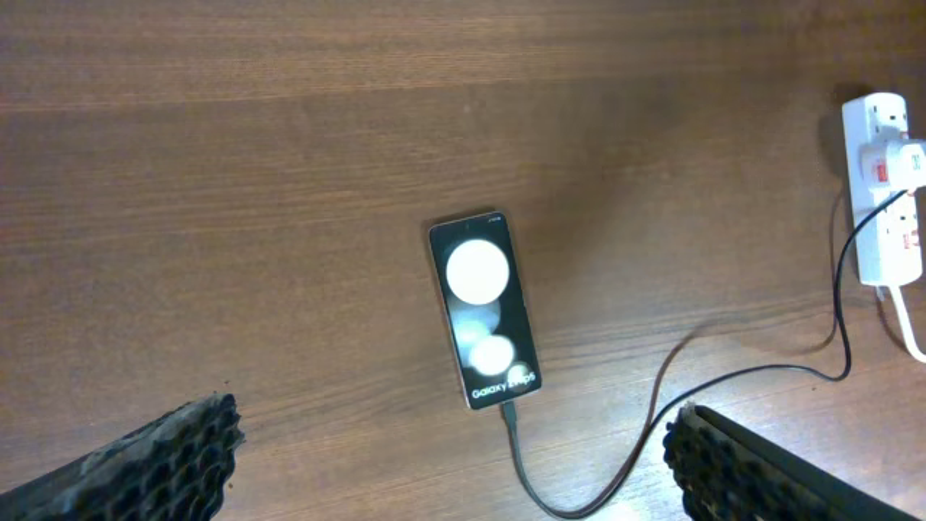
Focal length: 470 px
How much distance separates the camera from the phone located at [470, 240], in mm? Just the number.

408

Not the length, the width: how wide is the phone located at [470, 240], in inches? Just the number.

2.7

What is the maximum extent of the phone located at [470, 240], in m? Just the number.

0.163

